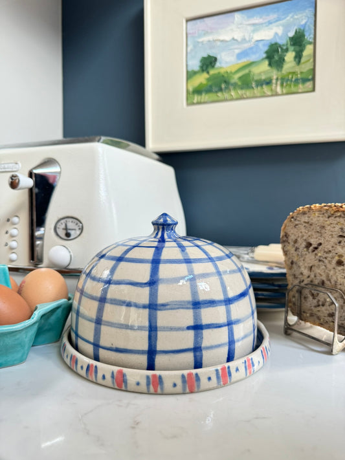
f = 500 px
For a 1.3 centimeters opening, is the toaster dial narrow enough?
A. No
B. Yes
Answer: A
What gripper opening do I need for the brown egg at (43, 287)?
A. 2.5 centimeters
B. 4.2 centimeters
Answer: B
Who is nearer to the camera, the ceramic dome lid or the brown egg at (43, 287)?
A. the brown egg
B. the ceramic dome lid
Answer: B
What's the ceramic dome lid's width?
A. 7.5 centimeters
B. 13.3 centimeters
Answer: B
Looking at this photo, what's the depth of the white ceramic plate base?
A. 21.7 centimeters
B. 35.4 centimeters
C. 93.9 centimeters
D. 57.6 centimeters
Answer: B
What is the distance between the camera and the toaster dial?
A. 52.0 centimeters
B. 76.2 centimeters
Answer: A
